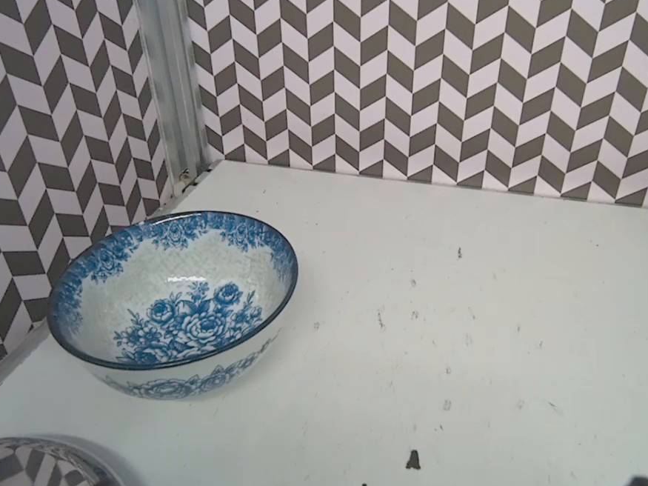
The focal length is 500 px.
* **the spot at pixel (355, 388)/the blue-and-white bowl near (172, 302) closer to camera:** The spot at pixel (355, 388).
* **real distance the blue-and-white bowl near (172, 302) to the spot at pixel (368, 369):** 0.143 m.
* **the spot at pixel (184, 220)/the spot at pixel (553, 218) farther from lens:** The spot at pixel (553, 218).
